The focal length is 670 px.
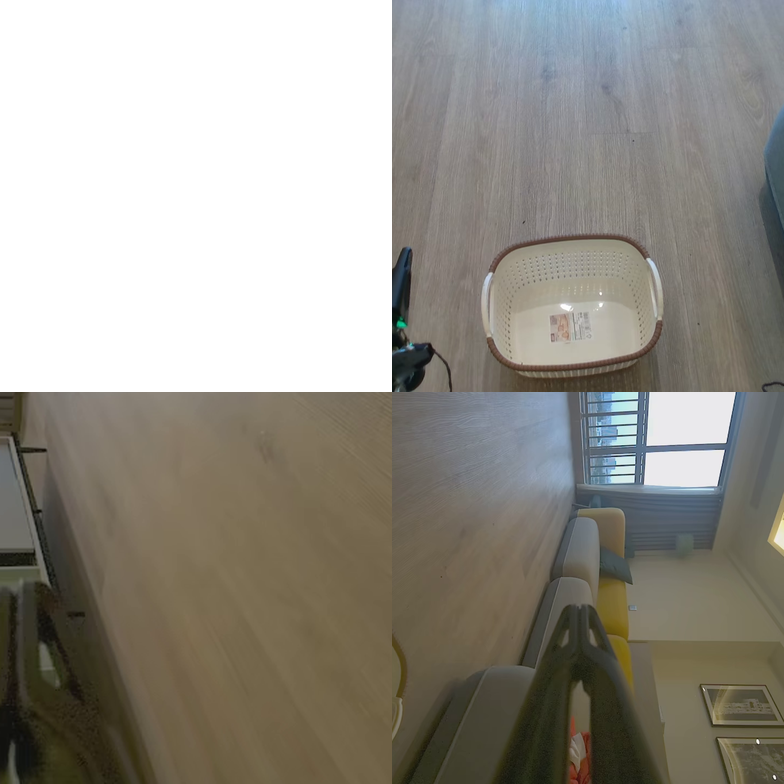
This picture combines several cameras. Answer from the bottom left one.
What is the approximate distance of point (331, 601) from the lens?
94.3cm

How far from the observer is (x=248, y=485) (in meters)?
1.129

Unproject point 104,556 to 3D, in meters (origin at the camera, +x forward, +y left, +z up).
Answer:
(2.035, 0.269, 0.090)

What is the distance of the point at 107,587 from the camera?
2025 mm

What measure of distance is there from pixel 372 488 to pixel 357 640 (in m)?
0.186

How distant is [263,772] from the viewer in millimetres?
1163

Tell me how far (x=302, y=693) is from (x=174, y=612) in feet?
1.693

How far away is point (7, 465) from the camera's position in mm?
2542

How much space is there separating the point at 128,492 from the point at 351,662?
3.228 feet

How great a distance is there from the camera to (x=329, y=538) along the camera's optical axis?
93.4 cm

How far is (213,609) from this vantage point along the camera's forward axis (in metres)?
1.314

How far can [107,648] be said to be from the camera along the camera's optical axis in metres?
2.066

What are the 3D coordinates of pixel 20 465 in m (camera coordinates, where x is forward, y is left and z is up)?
(2.560, 0.673, 0.473)

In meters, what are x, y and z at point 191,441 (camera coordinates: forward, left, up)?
(1.339, 0.007, 0.285)

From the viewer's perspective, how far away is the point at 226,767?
1312 millimetres
